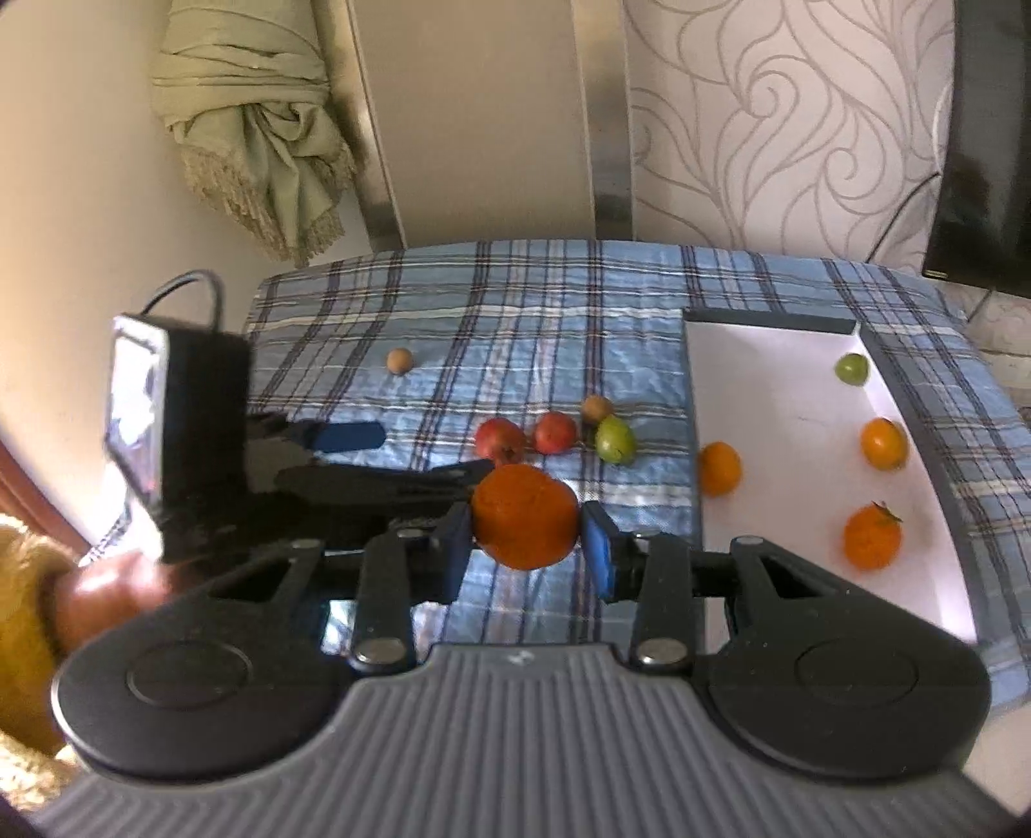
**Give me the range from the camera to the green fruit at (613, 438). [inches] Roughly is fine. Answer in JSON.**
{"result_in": 12}

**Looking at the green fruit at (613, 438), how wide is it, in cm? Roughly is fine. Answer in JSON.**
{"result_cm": 3}

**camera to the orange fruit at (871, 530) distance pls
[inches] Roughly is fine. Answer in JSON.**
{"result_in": 8}

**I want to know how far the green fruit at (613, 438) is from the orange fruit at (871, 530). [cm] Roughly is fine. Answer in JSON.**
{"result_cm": 18}

